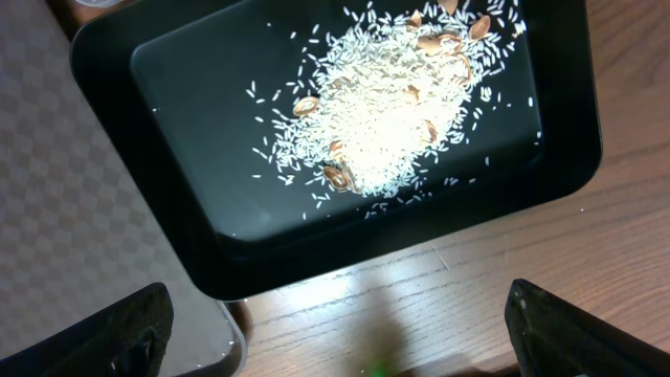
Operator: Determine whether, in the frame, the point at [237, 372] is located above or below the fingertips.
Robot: Below
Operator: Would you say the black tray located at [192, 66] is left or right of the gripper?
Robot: Left
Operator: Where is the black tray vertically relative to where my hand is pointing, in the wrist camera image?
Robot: Up: 51mm
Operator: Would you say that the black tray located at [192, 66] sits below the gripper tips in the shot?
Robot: No
